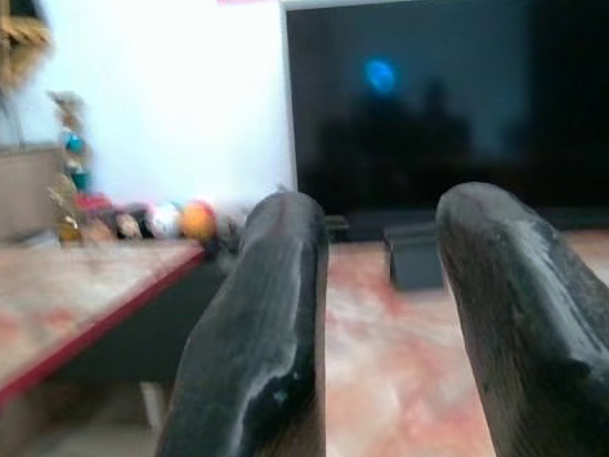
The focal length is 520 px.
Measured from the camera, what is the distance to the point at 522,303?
0.214ft

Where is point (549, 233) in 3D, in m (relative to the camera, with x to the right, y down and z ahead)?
(0.035, 0.001, 0.072)

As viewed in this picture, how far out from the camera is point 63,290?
76.7cm

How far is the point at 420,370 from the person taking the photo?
1.617 feet

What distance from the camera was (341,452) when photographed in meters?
0.383

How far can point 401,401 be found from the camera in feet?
1.458

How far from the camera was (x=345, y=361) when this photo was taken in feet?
1.701

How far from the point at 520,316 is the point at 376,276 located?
0.707 m

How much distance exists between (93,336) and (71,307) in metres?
0.077

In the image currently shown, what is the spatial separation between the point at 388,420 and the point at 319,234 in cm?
37.0

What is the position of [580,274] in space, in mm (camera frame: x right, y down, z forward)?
(35, 6, 64)

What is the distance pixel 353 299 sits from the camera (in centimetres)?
68.4

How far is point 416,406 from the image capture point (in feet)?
1.425

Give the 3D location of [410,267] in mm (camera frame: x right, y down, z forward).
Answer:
(131, 47, 639)

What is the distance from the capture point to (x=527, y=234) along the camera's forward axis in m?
0.068
